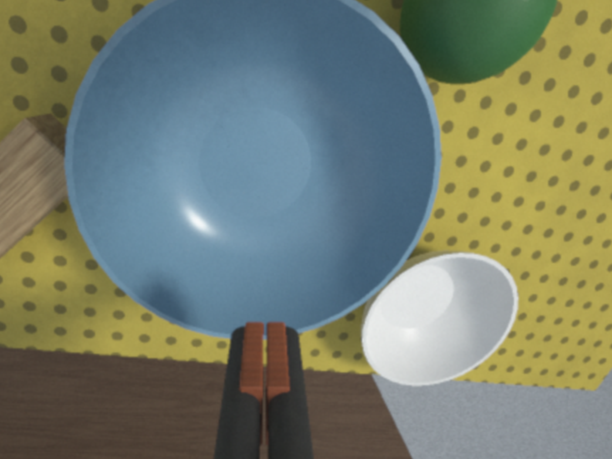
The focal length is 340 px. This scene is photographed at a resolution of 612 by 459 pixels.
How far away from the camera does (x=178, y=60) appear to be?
156mm

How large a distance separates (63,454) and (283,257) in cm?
52.6

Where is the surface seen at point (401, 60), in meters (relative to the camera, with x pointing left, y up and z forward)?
(-0.040, 0.075, 0.150)

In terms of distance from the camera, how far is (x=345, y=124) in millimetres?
200

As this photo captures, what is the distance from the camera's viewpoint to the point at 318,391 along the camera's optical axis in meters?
0.72

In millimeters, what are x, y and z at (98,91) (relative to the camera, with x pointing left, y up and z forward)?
(89, 59, 131)

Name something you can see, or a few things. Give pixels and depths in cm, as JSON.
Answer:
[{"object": "block", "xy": [0, 198], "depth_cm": 16.0}, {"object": "ball", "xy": [480, 3], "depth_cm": 14.4}, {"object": "bowl", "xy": [253, 154], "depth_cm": 20.5}]

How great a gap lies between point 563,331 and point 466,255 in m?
0.19

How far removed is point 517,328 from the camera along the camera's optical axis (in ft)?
1.07

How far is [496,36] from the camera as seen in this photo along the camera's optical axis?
0.493 feet

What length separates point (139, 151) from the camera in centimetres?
17.3

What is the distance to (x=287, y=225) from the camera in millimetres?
228

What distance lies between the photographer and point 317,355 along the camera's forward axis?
0.29 m
